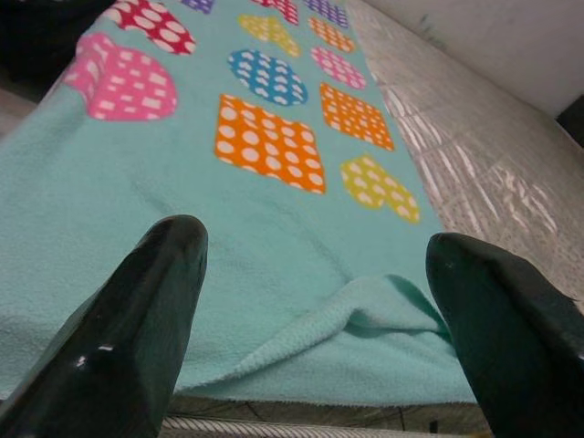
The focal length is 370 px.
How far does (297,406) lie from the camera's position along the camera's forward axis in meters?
0.284

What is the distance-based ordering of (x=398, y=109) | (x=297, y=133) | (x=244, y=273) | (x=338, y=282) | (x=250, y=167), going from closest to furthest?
(x=244, y=273), (x=338, y=282), (x=250, y=167), (x=297, y=133), (x=398, y=109)

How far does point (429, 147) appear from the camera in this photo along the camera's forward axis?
0.711 m

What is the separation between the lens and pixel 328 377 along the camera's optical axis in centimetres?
28.1

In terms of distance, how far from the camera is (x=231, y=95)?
1.554 feet

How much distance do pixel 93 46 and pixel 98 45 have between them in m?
0.010

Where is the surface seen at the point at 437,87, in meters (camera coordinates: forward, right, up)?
(1.045, 0.394, 0.376)

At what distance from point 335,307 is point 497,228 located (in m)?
0.447

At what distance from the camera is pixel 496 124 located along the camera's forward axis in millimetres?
1115

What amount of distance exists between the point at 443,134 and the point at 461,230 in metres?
0.328

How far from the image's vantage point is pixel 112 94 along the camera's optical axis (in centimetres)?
36.6

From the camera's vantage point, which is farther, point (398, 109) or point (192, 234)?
point (398, 109)

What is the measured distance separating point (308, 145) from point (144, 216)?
257mm

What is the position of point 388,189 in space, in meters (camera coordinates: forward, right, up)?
(0.516, 0.126, 0.043)

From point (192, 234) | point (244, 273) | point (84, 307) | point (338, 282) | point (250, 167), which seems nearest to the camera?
point (84, 307)

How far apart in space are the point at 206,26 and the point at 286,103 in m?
0.180

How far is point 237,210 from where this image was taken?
13.52 inches

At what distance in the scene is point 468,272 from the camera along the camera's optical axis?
82mm

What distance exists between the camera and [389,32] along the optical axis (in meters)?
1.192

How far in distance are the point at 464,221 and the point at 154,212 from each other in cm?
46.7

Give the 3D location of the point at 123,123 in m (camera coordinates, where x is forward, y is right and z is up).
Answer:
(0.346, -0.162, 0.091)

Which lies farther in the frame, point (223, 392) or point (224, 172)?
point (224, 172)
